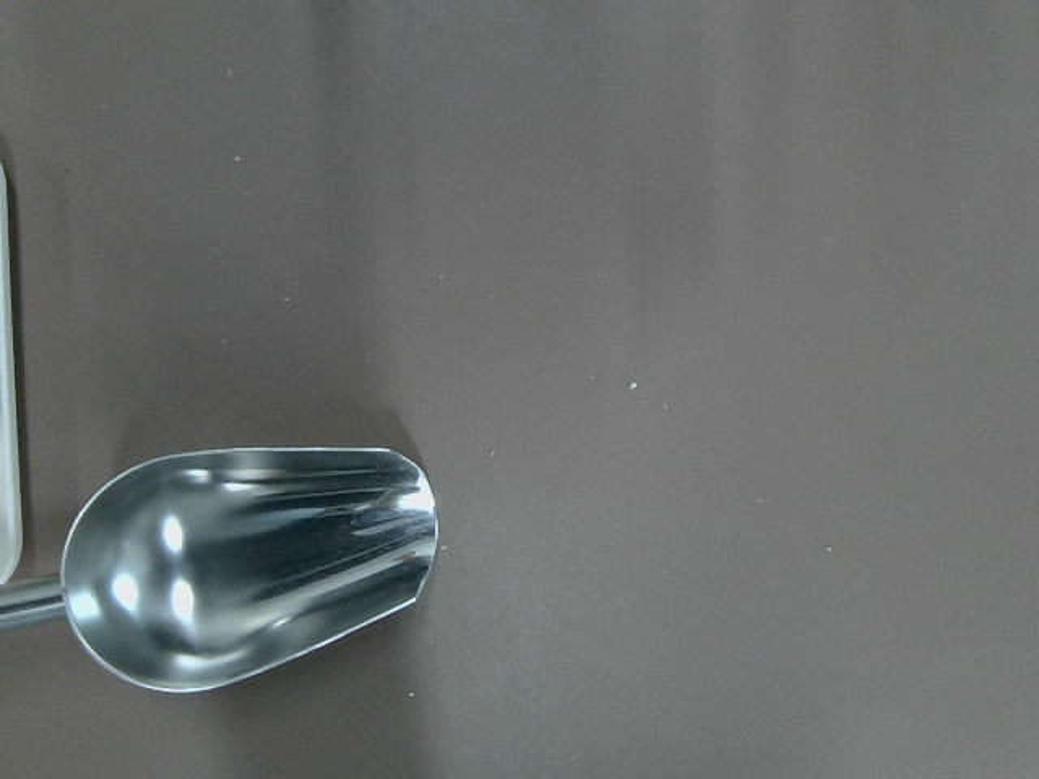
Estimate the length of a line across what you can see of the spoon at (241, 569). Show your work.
Physical size ≈ 14.5 cm
Opposite edges: (61, 572), (430, 566)
Size in the image = √((430 - 61)² + (572 - 566)²) = 369 px
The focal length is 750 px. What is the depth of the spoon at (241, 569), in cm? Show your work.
Depth = focal length × physical size / size in the image = 750 × 14.5 / 369 = 29.5 cm
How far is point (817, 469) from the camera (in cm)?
34.4
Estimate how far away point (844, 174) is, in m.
0.33
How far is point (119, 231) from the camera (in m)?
0.33
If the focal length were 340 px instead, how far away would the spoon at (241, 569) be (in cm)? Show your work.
Depth = focal length × physical size / size in the image = 340 × 14.5 / 369 = 13.4 cm
